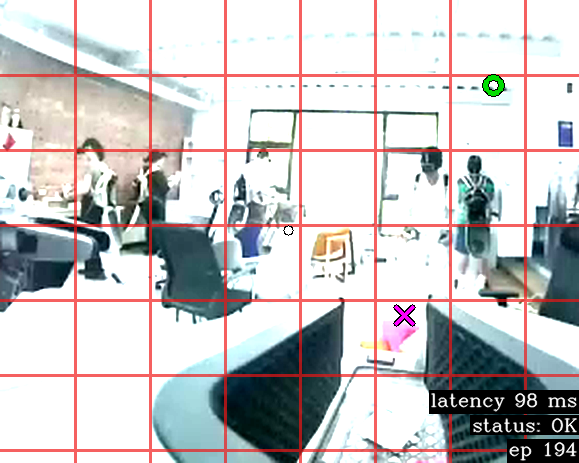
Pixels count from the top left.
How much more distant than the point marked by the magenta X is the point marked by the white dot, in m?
0.67

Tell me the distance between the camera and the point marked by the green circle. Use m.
3.57

